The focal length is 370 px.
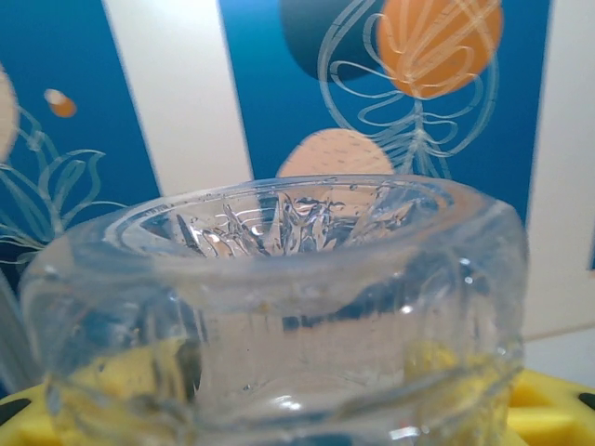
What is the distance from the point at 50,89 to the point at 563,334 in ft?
2.943

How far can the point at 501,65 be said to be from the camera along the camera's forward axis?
0.480 metres

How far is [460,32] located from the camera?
0.458 metres

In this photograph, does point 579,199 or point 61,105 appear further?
point 579,199

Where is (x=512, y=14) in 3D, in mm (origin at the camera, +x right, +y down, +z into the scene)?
(272, -263, 458)

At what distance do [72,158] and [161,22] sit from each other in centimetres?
20.1

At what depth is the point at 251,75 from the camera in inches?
17.67

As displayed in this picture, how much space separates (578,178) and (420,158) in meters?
0.265

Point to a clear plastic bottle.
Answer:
[279,297]

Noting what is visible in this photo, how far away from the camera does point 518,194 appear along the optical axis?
557mm

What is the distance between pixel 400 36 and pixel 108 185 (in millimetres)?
420

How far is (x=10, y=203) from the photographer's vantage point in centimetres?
47.2

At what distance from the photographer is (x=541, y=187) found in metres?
0.556

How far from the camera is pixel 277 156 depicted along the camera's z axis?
49.1 centimetres

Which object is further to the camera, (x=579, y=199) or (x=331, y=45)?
(x=579, y=199)

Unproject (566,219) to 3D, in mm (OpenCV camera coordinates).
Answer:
(434, -4, 585)

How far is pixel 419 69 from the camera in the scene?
47.0cm

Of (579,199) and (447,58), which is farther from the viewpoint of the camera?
(579,199)
